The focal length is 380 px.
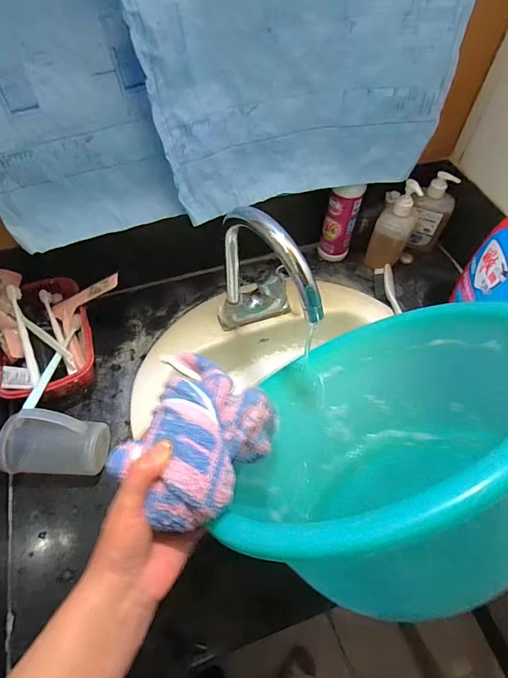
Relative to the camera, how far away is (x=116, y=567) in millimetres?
272

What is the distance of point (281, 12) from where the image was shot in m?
0.475

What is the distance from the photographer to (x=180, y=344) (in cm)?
66.1

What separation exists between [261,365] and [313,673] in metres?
0.953

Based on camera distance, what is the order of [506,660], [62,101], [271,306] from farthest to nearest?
[506,660]
[271,306]
[62,101]

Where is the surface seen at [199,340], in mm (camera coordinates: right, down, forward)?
(-96, 2, 664)

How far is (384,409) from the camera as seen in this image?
570 mm

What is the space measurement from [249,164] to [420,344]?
0.367m

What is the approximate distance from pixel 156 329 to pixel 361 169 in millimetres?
451

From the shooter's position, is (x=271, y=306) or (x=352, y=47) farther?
(x=271, y=306)

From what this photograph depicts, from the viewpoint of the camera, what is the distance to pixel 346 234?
0.742m

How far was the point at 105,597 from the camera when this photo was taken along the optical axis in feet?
0.865

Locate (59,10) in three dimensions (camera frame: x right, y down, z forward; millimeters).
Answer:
(-210, -353, 408)

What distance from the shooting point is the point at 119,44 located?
0.442 metres

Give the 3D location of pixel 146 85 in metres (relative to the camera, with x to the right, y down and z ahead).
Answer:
(-0.128, -0.304, 0.455)

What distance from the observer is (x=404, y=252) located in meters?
0.818

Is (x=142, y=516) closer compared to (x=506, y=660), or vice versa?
(x=142, y=516)

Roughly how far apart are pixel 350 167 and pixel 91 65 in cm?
39.3

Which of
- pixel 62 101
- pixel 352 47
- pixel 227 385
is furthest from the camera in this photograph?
pixel 352 47

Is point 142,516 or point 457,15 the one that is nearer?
point 142,516

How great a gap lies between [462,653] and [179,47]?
64.64 inches

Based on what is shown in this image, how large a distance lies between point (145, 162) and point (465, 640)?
5.041 feet

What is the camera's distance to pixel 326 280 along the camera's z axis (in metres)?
0.787
